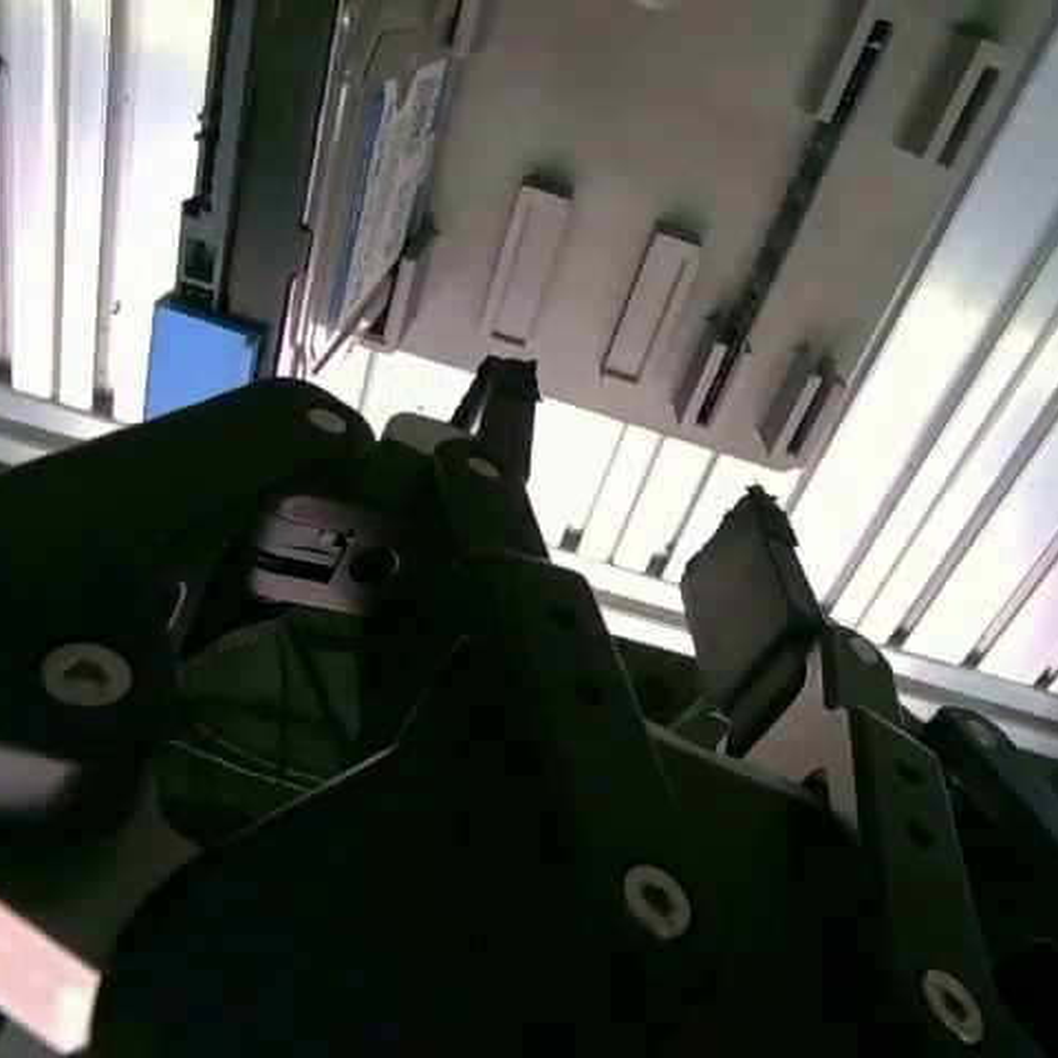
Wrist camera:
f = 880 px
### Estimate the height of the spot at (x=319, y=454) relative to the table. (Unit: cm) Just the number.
23.4

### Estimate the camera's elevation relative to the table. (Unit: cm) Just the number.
32.0

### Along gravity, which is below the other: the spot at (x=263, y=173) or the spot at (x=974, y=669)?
spot at (x=974, y=669)

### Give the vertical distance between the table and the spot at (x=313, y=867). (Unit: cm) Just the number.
28.0

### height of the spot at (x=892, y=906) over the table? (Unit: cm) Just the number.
27.4

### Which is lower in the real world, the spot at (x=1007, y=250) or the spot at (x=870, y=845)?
spot at (x=1007, y=250)

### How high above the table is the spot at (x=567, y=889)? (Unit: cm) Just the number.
28.0

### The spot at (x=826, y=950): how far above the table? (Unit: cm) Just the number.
27.5

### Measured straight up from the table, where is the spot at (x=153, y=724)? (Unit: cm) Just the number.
27.6

